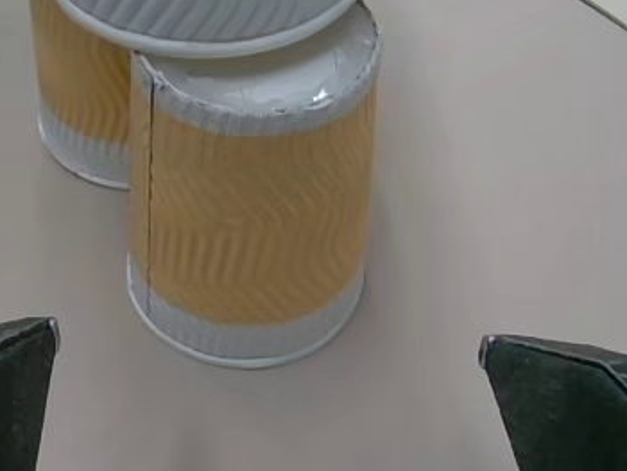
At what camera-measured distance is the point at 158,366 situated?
194 millimetres

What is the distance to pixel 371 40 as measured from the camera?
156 millimetres

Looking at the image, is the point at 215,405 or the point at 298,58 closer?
the point at 298,58

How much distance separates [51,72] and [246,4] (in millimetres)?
97

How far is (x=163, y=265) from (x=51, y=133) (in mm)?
85

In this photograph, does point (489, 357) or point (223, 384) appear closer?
point (489, 357)

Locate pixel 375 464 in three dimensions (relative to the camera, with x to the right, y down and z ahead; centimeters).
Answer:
(1.6, 6.0, 18.4)

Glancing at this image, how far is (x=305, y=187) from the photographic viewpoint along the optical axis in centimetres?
15.5

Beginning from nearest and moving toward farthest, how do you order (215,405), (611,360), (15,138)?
1. (611,360)
2. (215,405)
3. (15,138)

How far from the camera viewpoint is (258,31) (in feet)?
0.47

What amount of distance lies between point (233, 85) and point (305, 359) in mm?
88

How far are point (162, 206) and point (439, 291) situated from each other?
0.320 ft

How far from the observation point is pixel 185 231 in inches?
6.46

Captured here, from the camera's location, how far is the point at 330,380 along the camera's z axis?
0.20m

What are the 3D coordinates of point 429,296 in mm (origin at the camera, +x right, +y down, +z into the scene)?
(35, 19, 221)

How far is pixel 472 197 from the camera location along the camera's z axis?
0.818 ft

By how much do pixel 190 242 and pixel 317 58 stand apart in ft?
0.17

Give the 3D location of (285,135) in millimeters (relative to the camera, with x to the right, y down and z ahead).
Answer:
(-6, -20, 144)

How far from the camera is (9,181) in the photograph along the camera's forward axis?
23.2cm

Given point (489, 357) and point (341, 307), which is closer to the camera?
point (489, 357)

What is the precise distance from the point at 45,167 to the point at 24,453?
0.17m

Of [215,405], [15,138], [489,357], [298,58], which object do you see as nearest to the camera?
[489,357]

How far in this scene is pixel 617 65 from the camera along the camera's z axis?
30.8 cm
